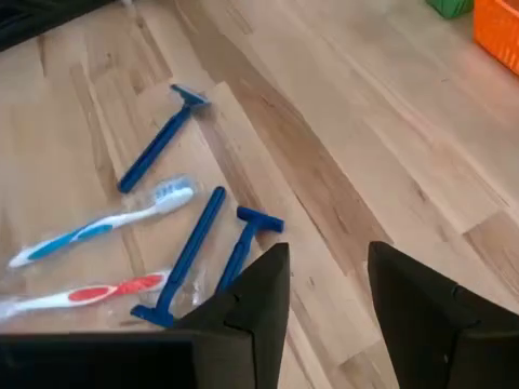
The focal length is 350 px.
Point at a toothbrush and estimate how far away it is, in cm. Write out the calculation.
Pixel: (175, 190)
Endpoints: (20, 266), (193, 184)
Apparent size = sqrt((193 - 20)**2 + (266 - 184)**2) = 191 px
Actual size ~ 15.9 cm
Distance = focal length * actual size / apparent size = 350 * 15.9 / 191 = 29.1 cm
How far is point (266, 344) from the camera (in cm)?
6.7
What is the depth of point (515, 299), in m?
0.23
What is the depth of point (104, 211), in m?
0.31
